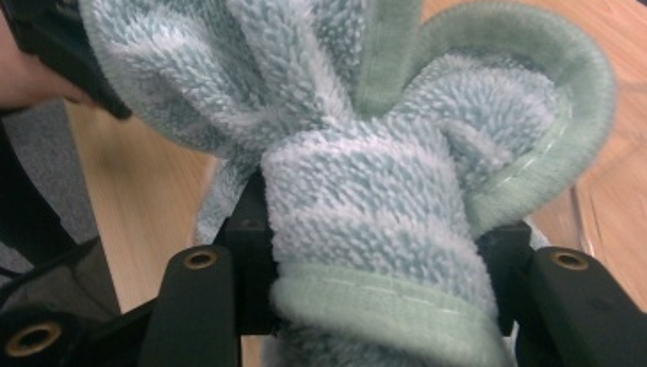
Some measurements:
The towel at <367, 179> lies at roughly 6.7 cm from the camera.
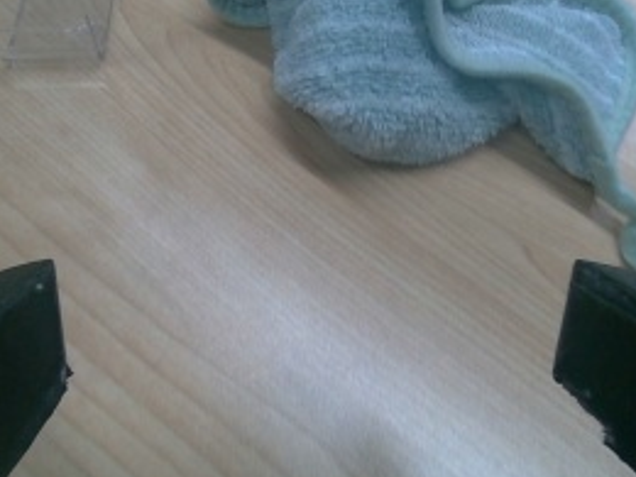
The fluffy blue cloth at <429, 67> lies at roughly 18.8 cm from the camera.
